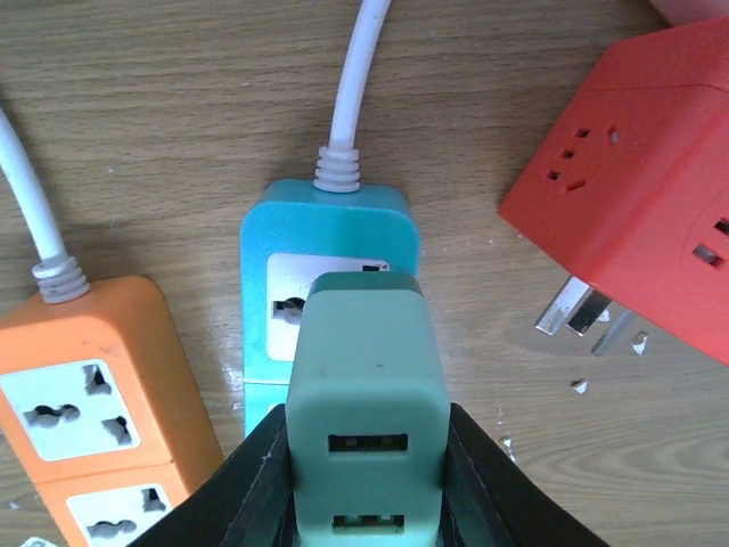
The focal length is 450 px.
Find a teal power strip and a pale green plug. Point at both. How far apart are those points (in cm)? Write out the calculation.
Teal power strip: at (304, 230), depth ≈ 11.7 cm
Pale green plug: at (368, 407), depth ≈ 6.8 cm
Offset in the image plane ≈ 3.6 cm
Depth offset = 11.7 - 6.8 = 4.9 cm
Straight-line distance = √(offset in the image plane² + depth offset²) = √(3.6² + 4.9²) = 6.1 cm
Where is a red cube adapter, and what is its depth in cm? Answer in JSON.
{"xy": [621, 196], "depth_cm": 9.0}
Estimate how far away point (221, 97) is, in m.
0.13
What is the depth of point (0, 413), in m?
0.14
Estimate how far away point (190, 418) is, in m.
0.16
